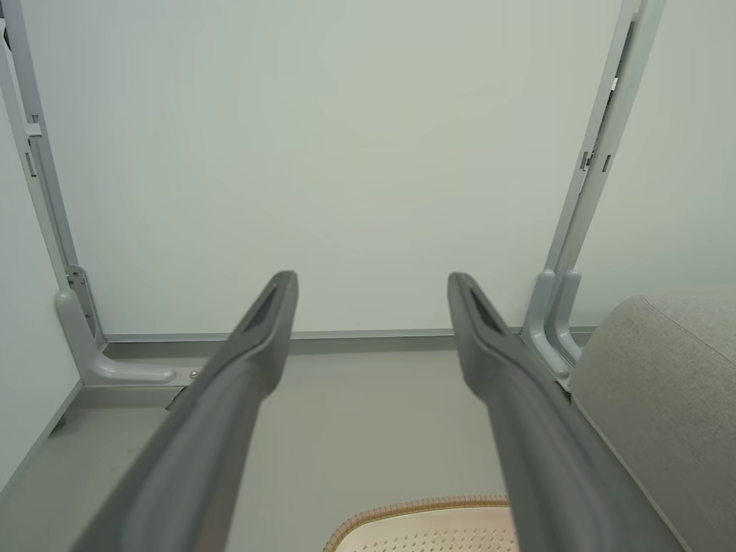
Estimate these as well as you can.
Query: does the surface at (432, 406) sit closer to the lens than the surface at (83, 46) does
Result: no
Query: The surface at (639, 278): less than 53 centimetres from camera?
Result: no
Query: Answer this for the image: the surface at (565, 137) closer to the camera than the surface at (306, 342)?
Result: yes
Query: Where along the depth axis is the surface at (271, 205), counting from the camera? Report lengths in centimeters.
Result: 66.6 centimetres
